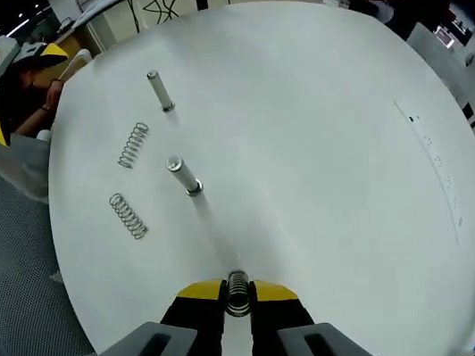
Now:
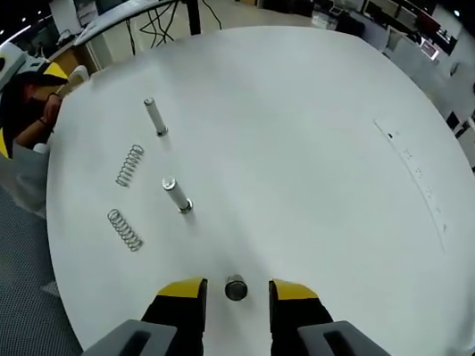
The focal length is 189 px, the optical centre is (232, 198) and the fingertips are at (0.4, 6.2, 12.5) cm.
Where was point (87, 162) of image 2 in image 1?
[89, 145]
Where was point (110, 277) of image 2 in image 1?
[114, 268]
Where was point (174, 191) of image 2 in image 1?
[181, 172]
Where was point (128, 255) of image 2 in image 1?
[131, 243]
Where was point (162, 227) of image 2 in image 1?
[168, 211]
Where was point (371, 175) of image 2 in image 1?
[393, 159]
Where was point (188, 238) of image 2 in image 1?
[198, 223]
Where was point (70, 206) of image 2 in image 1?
[73, 192]
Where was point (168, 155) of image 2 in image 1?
[174, 132]
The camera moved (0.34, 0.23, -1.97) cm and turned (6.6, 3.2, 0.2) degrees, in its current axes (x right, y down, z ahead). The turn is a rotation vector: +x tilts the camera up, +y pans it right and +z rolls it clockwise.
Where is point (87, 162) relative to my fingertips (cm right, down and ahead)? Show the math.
In image 1: (89, 145)
Lens distortion: too large to triangulate
Estimated depth: about 21.6 cm
Right of the camera: about -21.7 cm
Down from the camera: about -5.4 cm
Offset = (right, down, depth) - fingertips = (-21.7, -5.4, 21.6) - (0.4, 6.2, 12.5) = (-22.1, -11.6, 9.1) cm
If I closed now, would that point be between the fingertips? no
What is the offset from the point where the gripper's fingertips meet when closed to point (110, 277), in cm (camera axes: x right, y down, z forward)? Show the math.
In image 1: (114, 268)
Lens distortion: too large to triangulate
Estimated depth: about 16.4 cm
Right of the camera: about -13.6 cm
Down from the camera: about 8.8 cm
Offset = (right, down, depth) - fingertips = (-13.6, 8.8, 16.4) - (0.4, 6.2, 12.5) = (-14.0, 2.6, 3.9) cm
If I closed now, would that point be between the fingertips? no
